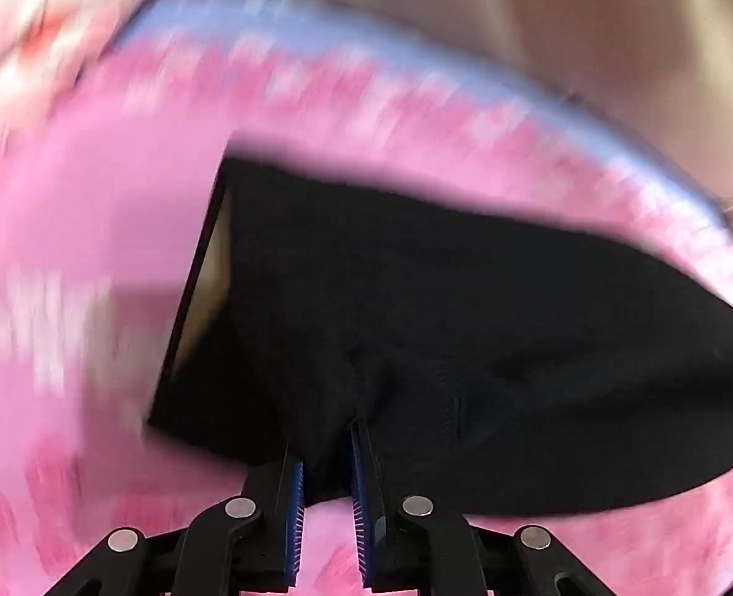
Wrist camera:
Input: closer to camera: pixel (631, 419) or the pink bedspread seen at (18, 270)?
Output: pink bedspread seen at (18, 270)
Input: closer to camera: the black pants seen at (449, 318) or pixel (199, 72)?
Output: black pants seen at (449, 318)
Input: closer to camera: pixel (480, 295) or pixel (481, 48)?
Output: pixel (480, 295)
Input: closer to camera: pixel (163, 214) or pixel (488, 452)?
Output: pixel (488, 452)
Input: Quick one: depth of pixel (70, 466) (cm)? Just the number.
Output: 13.8
